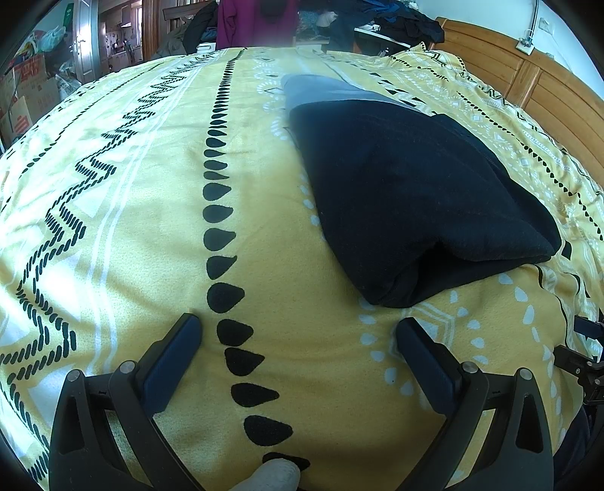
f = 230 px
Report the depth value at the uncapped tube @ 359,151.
I don't see any uncapped tube in this image.
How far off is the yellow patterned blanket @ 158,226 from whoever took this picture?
12.0 centimetres.
